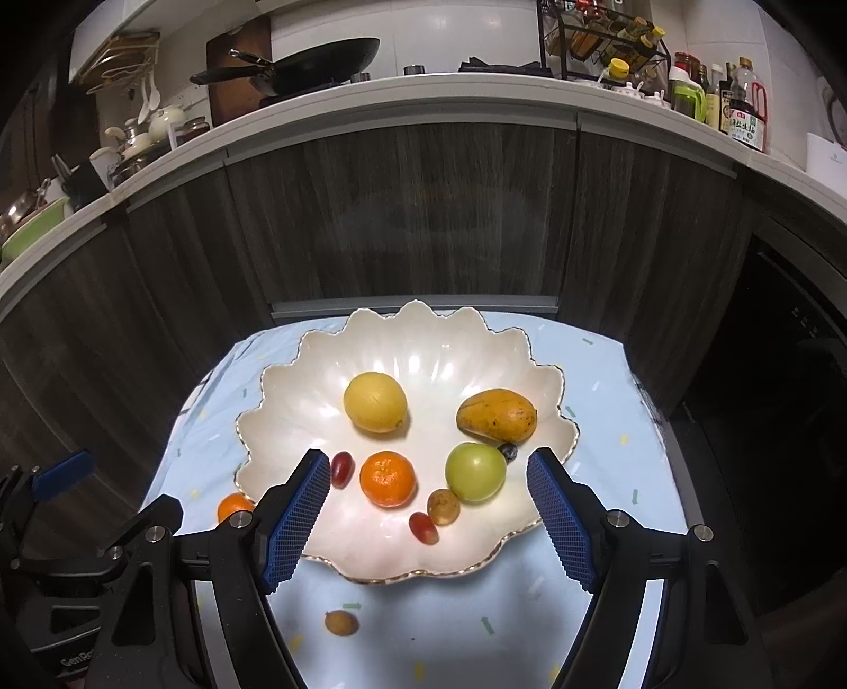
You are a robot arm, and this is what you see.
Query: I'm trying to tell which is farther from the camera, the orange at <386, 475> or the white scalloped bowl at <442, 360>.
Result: The white scalloped bowl.
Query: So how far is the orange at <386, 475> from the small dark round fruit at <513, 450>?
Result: Roughly 109 mm.
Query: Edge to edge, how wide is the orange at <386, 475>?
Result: Roughly 45 mm.
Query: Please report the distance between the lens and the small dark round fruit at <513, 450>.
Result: Roughly 268 mm.
